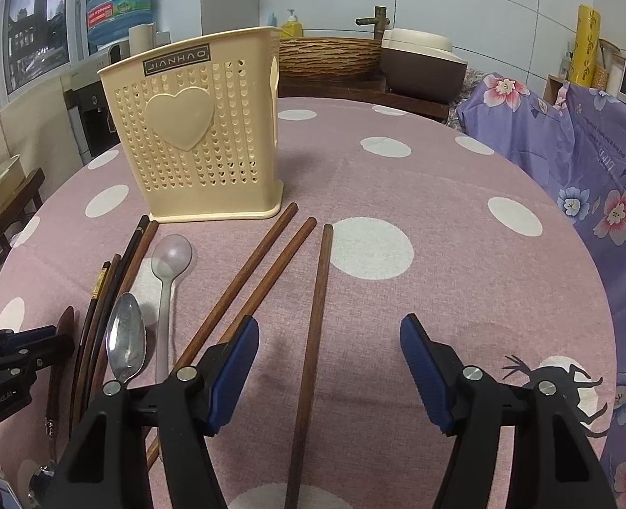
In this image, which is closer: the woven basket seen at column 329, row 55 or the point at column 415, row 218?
The point at column 415, row 218
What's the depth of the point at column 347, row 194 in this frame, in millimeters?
About 260 mm
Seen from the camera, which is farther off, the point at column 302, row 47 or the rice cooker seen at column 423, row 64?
The point at column 302, row 47
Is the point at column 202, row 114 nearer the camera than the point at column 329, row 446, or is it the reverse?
The point at column 329, row 446
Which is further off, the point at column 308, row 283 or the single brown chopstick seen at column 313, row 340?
The point at column 308, row 283
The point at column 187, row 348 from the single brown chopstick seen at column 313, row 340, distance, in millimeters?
About 77 mm
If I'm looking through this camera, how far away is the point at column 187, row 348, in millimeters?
About 148 mm
